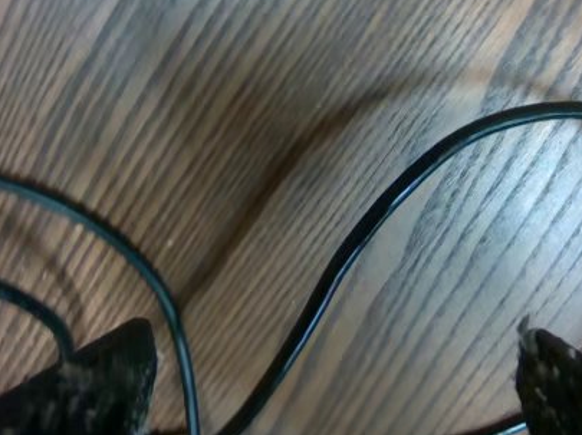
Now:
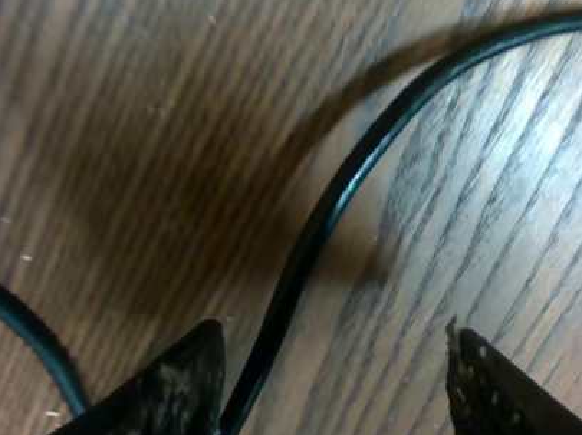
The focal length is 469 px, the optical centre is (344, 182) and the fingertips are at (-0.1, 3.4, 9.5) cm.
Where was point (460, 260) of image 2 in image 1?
[457, 279]
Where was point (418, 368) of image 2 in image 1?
[418, 354]
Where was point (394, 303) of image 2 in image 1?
[407, 304]
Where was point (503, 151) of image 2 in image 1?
[494, 208]
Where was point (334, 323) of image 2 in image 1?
[363, 314]
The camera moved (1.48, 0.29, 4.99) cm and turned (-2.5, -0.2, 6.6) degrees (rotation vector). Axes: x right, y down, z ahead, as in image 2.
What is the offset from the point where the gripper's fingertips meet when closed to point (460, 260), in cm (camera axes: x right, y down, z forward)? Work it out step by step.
Same point in image 1: (457, 279)
Lens distortion: small
Corrected for the turn = (457, 279) rotated by (2.5, 0.2, -6.6) degrees = (467, 244)
Disparity in y = 244 - 260 = -16 px
Pixels from centre = 244 - 182 = 62 px
Depth = (focal length × move down - pixels from centre × move ahead) / disparity = (469 × 0.29 - 62 × 4.99) / (-16) = (136.01 - 309.38) / (-16) = -173.37 / (-16) = 10.8 cm
Right of the camera = (x - centre x) × depth / focal length = (460 - 344) × 10.8 / 469 = 2.7 cm
Down from the camera = (y - centre y) × depth / focal length = (260 - 182) × 10.8 / 469 = 1.8 cm
Offset = (right, down, depth) - fingertips = (2.7, 1.8, 10.8) - (-0.1, 3.4, 9.5) = (2.8, -1.6, 1.3) cm
Between the fingers? no
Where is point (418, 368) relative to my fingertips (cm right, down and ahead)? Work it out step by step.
Same point in image 1: (418, 354)
Lens distortion: small
Corrected for the turn = (418, 354) rotated by (2.5, 0.2, -6.6) degrees = (436, 322)
Disparity in y = 322 - 368 = -46 px
Pixels from centre = 322 - 182 = 140 px
Depth = (focal length × move down - pixels from centre × move ahead) / disparity = (469 × 0.29 - 140 × 4.99) / (-46) = (136.01 - 698.6) / (-46) = -562.59 / (-46) = 12.2 cm
Right of the camera = (x - centre x) × depth / focal length = (418 - 344) × 12.2 / 469 = 1.9 cm
Down from the camera = (y - centre y) × depth / focal length = (368 - 182) × 12.2 / 469 = 4.8 cm
Offset = (right, down, depth) - fingertips = (1.9, 4.8, 12.2) - (-0.1, 3.4, 9.5) = (2.0, 1.4, 2.7) cm
Between the fingers? no
